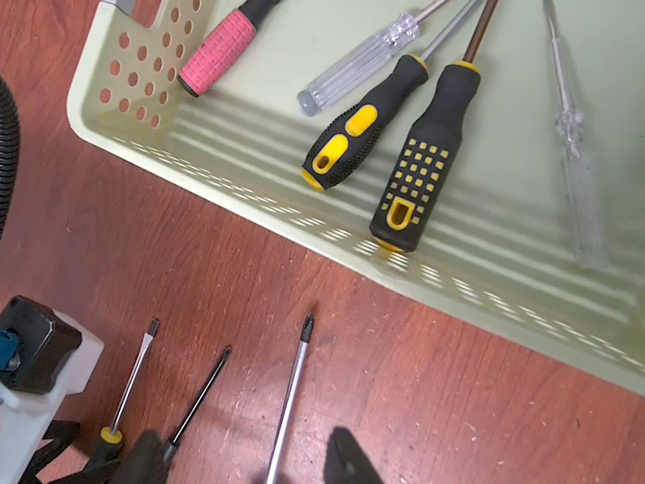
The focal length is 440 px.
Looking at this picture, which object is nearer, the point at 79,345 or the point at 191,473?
the point at 79,345

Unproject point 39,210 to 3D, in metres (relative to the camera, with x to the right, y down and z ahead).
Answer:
(-0.212, -0.022, 0.298)

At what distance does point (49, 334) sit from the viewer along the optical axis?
184 millimetres

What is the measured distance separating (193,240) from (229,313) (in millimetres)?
49

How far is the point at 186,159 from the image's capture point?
0.888 ft

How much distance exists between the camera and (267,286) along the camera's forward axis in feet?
0.881

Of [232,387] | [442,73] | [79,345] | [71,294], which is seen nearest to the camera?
[79,345]

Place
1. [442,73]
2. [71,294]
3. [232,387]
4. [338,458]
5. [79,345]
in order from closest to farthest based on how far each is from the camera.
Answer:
[338,458]
[79,345]
[442,73]
[232,387]
[71,294]

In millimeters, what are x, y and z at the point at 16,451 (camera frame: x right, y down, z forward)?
(-138, 88, 184)

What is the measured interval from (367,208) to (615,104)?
0.418 ft

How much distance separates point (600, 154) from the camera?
238mm

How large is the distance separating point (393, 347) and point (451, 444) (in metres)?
0.053

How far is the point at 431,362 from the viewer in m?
0.252

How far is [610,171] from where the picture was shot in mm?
237

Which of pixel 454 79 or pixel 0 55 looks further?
pixel 0 55

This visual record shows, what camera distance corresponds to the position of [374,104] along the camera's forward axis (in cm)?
23.8

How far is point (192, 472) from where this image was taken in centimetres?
27.5

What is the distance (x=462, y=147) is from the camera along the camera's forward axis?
0.248 m

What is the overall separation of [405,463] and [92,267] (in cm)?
22.8

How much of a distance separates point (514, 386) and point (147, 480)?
0.211 meters

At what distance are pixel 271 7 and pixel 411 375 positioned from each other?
218 mm

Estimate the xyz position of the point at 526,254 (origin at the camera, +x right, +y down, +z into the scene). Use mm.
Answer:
(101, 5, 243)

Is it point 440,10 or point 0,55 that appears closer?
point 440,10
